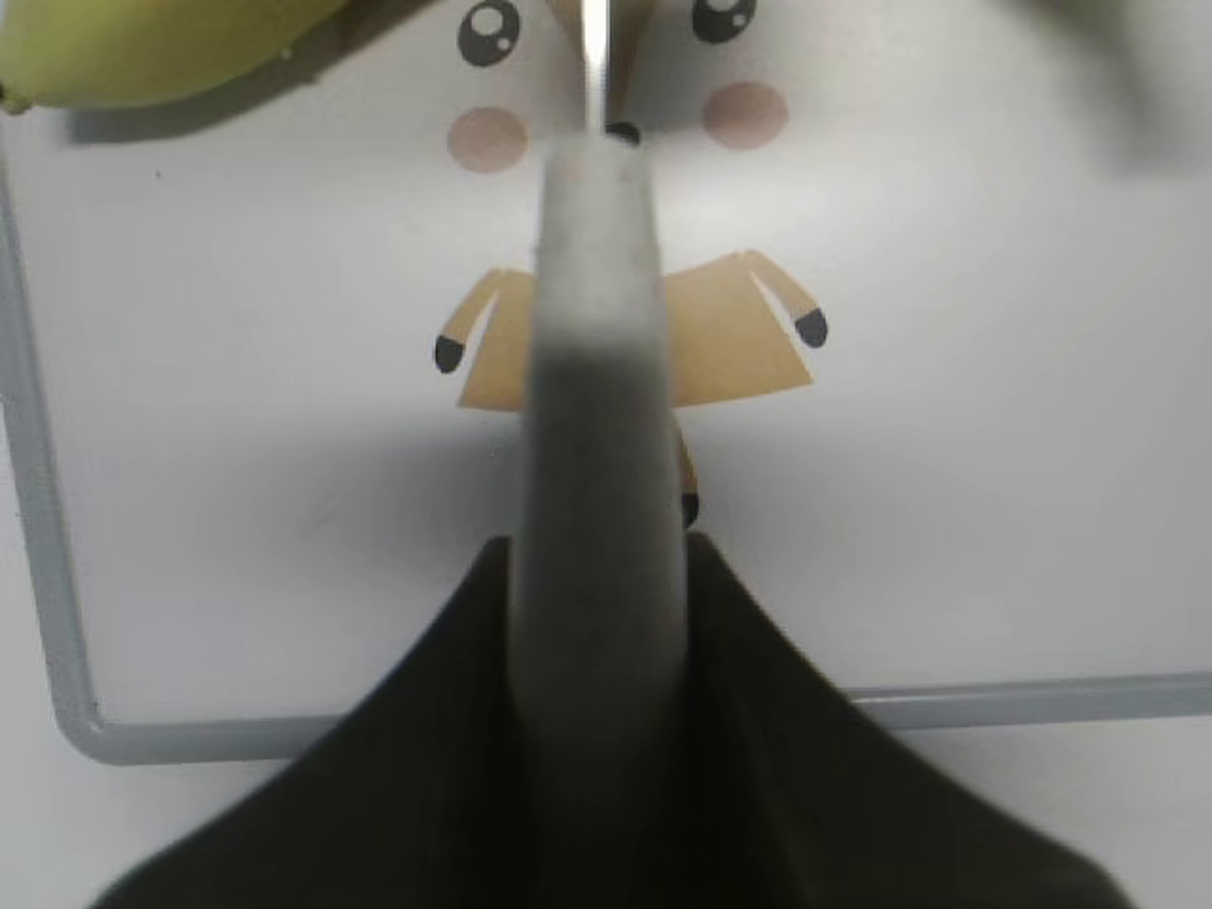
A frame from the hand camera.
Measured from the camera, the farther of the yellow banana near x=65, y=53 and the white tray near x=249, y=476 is the white tray.
